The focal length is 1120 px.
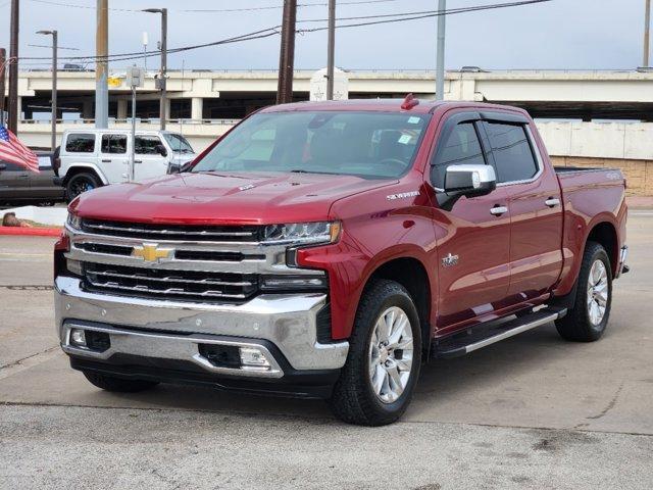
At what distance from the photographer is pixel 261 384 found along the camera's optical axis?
5.96m

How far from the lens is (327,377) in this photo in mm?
5848

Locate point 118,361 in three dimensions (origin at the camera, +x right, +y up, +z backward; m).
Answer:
(-1.14, -0.64, -6.16)

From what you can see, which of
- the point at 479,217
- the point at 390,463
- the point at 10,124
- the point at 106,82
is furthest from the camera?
the point at 10,124

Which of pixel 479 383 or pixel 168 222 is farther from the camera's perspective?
pixel 479 383

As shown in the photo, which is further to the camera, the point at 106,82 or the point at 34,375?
the point at 106,82

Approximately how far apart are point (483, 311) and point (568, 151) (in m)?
48.4

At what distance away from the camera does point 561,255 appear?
843cm

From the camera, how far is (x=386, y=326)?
6262mm

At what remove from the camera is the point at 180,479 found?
203 inches

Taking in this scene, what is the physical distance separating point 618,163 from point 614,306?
42832mm

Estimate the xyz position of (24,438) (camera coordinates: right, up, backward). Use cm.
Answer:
(-159, -102, -591)

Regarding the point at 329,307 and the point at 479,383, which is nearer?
the point at 329,307

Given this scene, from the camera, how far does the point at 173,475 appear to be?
206 inches

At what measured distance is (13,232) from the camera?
19875 millimetres

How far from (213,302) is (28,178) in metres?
23.8

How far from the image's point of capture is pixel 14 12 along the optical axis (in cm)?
5172

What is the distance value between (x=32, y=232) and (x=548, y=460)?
1562cm

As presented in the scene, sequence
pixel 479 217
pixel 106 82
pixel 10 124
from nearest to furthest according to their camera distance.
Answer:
pixel 479 217, pixel 106 82, pixel 10 124

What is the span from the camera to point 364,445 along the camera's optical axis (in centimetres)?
581

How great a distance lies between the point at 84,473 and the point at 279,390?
1.16m

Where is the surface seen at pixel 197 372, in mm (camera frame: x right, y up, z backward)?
(-680, -669, -5910)

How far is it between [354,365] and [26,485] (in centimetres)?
181
